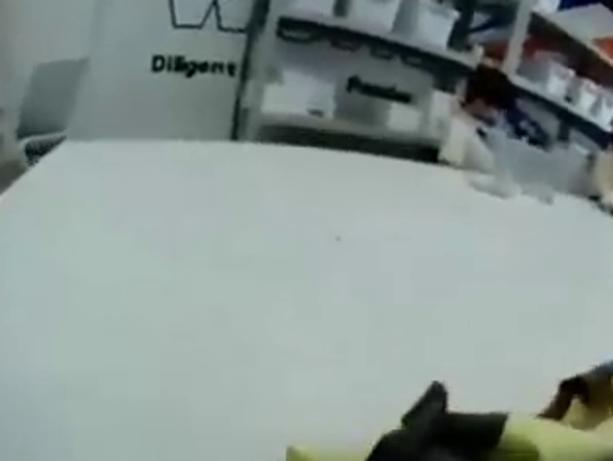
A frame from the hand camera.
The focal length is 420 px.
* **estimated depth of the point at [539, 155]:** 1440 mm
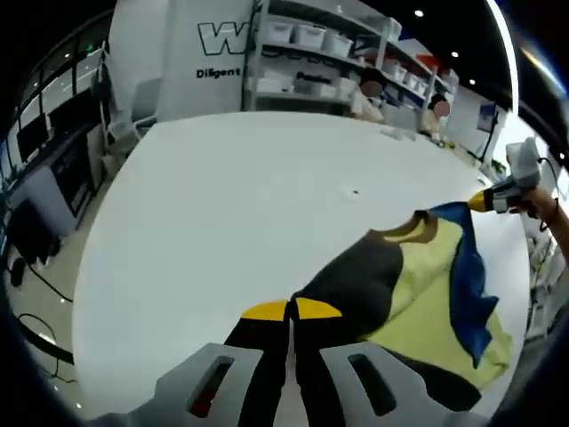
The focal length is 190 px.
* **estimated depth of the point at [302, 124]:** 621 mm
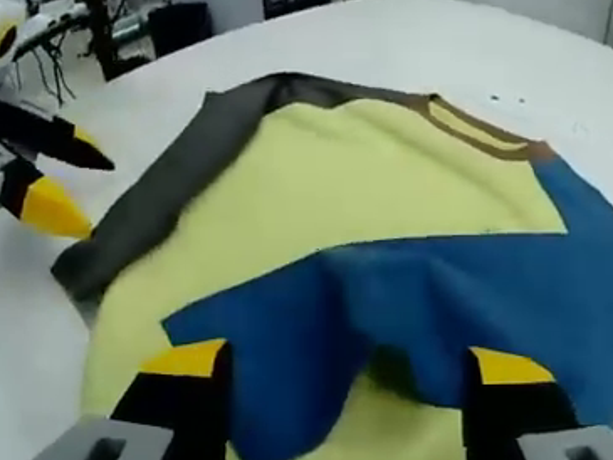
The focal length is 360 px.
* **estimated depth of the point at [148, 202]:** 240 mm
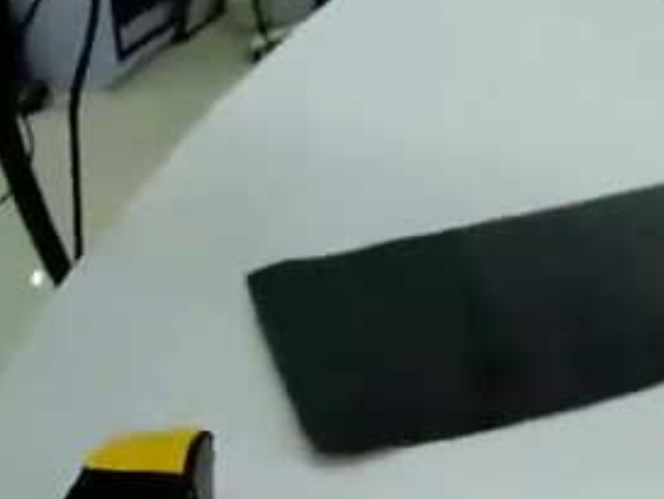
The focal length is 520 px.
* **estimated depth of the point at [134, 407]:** 173 mm
